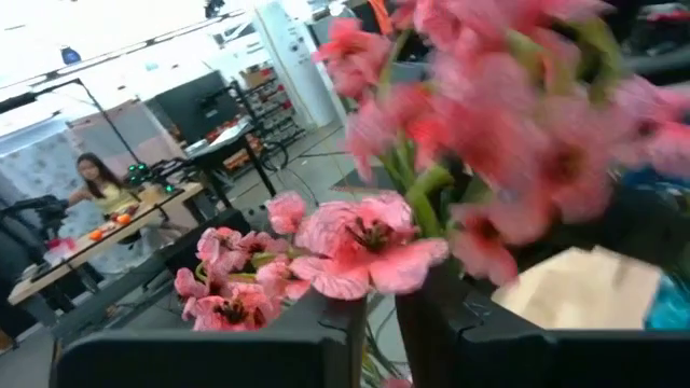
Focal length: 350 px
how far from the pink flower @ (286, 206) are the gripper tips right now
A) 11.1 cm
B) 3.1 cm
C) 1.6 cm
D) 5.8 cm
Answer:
A) 11.1 cm
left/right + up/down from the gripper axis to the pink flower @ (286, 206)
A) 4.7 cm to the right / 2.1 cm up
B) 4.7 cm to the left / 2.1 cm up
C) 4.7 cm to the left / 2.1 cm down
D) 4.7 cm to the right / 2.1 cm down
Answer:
C) 4.7 cm to the left / 2.1 cm down
